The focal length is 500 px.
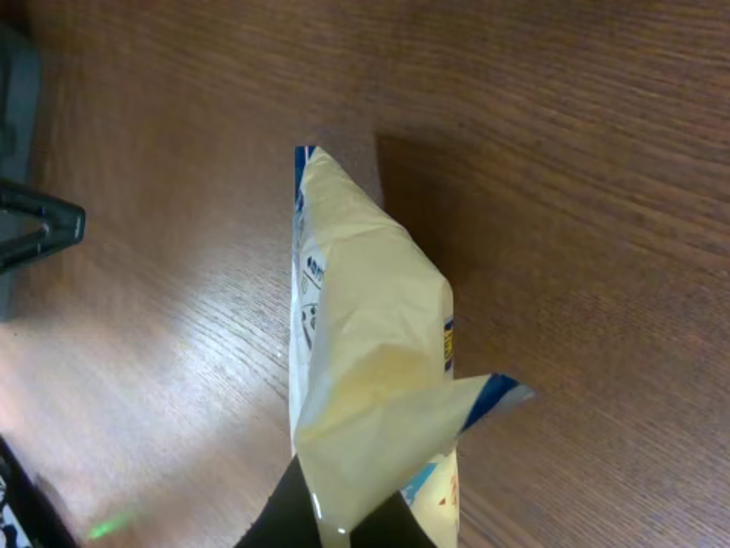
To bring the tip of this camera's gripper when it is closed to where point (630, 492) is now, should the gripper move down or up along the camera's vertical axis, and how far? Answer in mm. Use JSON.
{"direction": "down", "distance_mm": 51}

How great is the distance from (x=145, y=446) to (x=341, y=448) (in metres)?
0.374

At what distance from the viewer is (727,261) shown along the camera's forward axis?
17.6 centimetres

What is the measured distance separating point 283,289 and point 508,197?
14.2 cm

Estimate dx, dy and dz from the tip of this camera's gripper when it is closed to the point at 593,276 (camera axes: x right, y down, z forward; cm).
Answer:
(9.6, -3.4, 10.5)

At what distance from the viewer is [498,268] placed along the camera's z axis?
221 millimetres

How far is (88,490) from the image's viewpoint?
454mm

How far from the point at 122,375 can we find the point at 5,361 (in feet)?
0.872

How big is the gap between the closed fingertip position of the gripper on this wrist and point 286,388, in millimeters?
212

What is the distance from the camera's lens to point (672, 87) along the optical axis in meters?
0.182

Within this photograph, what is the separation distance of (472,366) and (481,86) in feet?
0.413

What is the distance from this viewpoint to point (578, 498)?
0.684 ft

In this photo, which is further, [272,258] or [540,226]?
[272,258]

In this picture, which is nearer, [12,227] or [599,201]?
[599,201]

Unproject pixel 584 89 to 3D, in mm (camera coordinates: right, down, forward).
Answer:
(86, -73, 198)

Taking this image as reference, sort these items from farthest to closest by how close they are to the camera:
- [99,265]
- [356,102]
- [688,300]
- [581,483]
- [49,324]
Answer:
[49,324]
[99,265]
[356,102]
[581,483]
[688,300]

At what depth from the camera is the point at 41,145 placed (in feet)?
1.532

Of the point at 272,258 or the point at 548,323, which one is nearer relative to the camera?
the point at 548,323

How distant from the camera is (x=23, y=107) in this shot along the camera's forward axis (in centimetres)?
45.9

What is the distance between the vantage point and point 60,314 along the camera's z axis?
465 mm

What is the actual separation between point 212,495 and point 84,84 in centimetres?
35.7

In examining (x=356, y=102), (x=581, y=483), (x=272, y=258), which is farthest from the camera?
(x=272, y=258)

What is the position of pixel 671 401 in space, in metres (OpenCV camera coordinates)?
(0.113, 0.047, 0.188)

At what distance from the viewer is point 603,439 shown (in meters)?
0.202

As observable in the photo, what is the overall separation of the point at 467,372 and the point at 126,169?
0.309 metres

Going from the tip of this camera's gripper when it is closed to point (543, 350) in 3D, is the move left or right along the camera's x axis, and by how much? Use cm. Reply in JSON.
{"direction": "right", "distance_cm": 8.1}

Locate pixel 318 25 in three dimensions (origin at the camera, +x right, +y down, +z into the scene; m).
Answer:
(-0.026, -0.136, 0.268)
